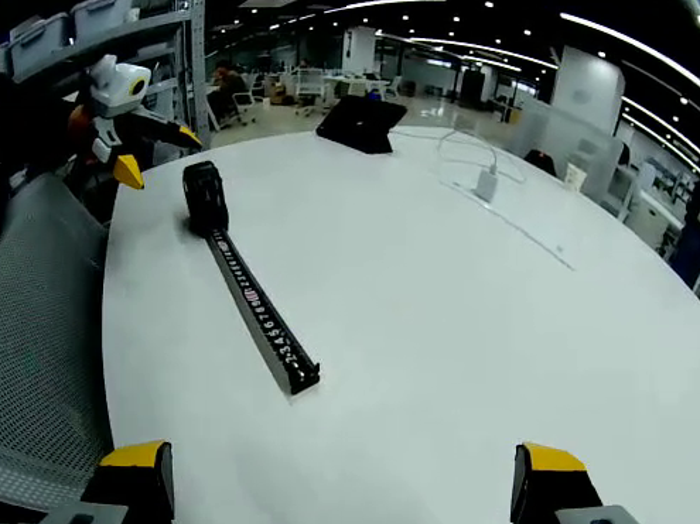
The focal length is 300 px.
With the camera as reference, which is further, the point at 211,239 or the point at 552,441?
the point at 211,239

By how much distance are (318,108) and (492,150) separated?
4121mm

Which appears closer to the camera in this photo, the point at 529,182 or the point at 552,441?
the point at 552,441

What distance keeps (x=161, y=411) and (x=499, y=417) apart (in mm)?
258

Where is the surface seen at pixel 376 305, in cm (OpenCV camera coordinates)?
(2.4, 4.0, 26.8)

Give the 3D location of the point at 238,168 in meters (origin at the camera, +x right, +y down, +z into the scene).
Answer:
(-0.215, -0.187, 0.538)

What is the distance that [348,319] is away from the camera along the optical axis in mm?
254

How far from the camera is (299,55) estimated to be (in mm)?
4751

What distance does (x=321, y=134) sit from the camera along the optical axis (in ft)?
2.501

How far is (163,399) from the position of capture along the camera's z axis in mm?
179

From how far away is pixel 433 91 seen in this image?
5.145 m

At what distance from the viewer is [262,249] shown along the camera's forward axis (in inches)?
12.78

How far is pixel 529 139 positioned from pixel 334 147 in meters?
0.858

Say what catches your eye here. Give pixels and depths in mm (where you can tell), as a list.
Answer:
- black tape measure (204, 195): 338 mm
- grey mesh chair (7, 363)

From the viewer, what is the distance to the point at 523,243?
0.378 meters

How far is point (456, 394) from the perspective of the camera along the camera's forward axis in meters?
0.201

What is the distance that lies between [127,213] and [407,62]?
6.203 meters

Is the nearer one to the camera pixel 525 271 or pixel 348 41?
pixel 525 271
